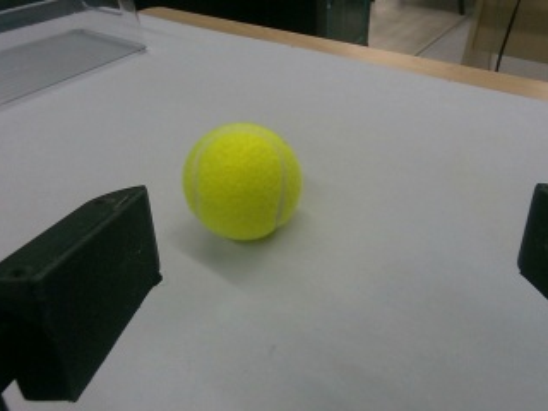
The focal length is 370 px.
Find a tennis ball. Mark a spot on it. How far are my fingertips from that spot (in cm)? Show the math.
Where the fingertips would meet: at (340, 226), depth ≈ 11.2 cm
Tennis ball: at (242, 172), depth ≈ 18.5 cm
Forward = object depth − fingertip depth = 18.5 − 11.2 = 7.3 cm
Right of the fingertips ≈ -4.3 cm
Down from the fingertips ≈ -2.3 cm
Straight-line distance = √(forward² + right² + down²) = √(7.3² + (-4.3)² + (-2.3)²) = 8.8 cm
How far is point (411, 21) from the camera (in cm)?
279.7
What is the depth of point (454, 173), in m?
0.270
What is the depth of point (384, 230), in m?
0.229
